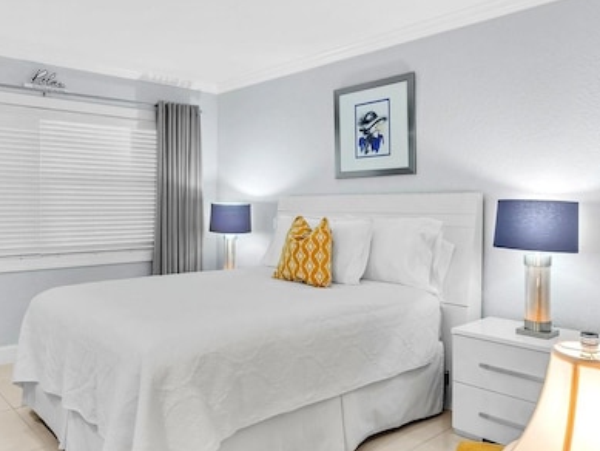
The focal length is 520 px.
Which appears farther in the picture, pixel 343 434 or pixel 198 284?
pixel 198 284

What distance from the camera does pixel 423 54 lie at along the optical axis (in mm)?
3676

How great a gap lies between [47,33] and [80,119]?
0.85 meters

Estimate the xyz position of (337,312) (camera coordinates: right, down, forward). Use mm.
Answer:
(180, 446, 2685)

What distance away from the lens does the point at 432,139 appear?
3.66m

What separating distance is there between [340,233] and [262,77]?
6.53 feet

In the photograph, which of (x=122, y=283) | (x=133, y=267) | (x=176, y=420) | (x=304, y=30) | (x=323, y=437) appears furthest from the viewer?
(x=133, y=267)

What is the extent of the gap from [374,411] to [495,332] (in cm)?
79

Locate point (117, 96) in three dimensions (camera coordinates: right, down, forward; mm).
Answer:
(-1645, -1162, 4517)

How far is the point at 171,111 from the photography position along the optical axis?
481cm

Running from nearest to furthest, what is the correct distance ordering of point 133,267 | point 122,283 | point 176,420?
point 176,420 < point 122,283 < point 133,267

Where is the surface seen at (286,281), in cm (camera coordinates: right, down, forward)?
(-10, 37, 342)

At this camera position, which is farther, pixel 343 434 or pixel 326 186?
pixel 326 186

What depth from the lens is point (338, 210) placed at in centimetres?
408

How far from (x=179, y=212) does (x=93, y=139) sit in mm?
1047

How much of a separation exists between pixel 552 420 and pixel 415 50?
10.5 feet

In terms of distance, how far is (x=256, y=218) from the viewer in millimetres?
4953

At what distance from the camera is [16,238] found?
3.91m

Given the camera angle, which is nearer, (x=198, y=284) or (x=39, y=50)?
(x=198, y=284)

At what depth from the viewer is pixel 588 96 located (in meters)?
2.99

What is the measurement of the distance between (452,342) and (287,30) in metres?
2.35

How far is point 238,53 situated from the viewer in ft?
13.8

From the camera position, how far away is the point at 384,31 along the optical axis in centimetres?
378
